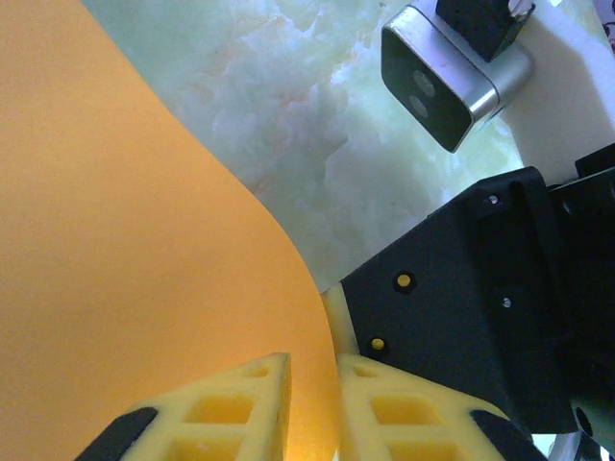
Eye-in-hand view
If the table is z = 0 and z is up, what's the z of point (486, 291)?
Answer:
0.075 m
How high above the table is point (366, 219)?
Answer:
0.000 m
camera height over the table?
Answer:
0.129 m
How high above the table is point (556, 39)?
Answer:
0.091 m
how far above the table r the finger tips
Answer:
0.045 m
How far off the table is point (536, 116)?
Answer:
0.079 m
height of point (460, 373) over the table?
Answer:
0.070 m
